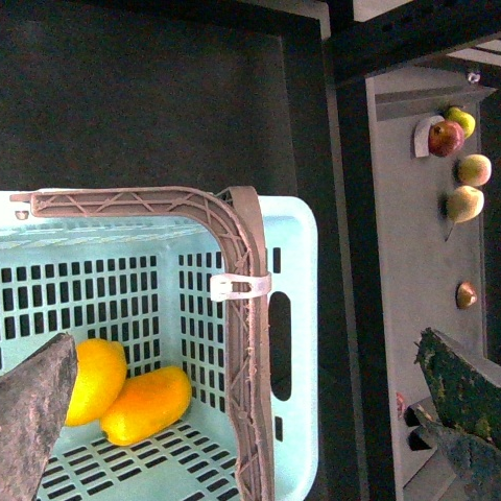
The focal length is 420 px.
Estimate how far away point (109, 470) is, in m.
0.40
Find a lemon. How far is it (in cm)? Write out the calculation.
Location: (102, 364)
Edges: (92, 419), (104, 340)
Span in pixels = sqrt((104 - 92)^2 + (419 - 340)^2) = 80 px
True span: about 7.7 cm
Depth = focal length * true span / span in pixels = 420 * 7.7 / 80 = 40.4 cm
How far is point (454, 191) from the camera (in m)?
1.05
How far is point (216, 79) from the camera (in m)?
0.55
